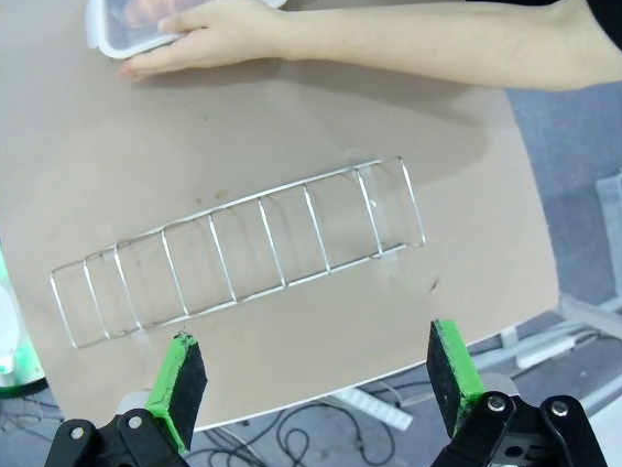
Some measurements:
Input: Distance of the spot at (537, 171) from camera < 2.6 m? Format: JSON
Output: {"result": true}
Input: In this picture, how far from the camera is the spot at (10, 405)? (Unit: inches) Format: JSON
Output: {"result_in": 50.8}
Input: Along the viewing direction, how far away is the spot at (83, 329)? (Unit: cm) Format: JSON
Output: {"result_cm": 38.2}
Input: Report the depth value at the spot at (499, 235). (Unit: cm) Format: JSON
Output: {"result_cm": 38.2}
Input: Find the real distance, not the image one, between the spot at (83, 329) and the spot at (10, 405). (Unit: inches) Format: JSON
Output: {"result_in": 61.3}
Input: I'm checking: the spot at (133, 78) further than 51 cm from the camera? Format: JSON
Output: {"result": false}
